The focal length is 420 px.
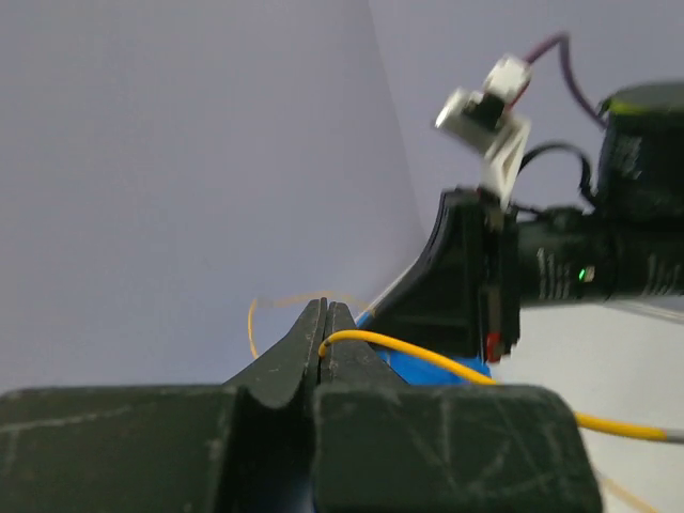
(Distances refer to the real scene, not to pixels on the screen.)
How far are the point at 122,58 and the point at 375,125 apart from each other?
19.97 inches

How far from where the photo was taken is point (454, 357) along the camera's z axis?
10.69 inches

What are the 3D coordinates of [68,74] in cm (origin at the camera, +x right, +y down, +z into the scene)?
(-33.5, -22.8, 50.2)

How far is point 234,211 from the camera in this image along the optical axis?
2.307ft

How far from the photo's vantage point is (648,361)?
67.1 centimetres

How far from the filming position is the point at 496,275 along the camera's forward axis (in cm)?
24.1

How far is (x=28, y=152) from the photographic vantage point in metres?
0.489

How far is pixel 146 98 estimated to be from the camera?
0.570m

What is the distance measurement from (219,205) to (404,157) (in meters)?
0.490

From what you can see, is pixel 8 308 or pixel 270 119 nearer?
pixel 8 308

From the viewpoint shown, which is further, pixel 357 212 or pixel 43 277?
pixel 357 212

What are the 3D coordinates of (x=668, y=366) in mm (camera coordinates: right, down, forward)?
(512, 164, 654)

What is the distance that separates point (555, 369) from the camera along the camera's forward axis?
709mm

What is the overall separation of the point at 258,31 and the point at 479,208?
0.589 m

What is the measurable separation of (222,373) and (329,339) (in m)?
0.712

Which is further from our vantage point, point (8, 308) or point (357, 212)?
point (357, 212)

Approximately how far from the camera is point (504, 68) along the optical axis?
21.7cm

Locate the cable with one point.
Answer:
(428, 358)
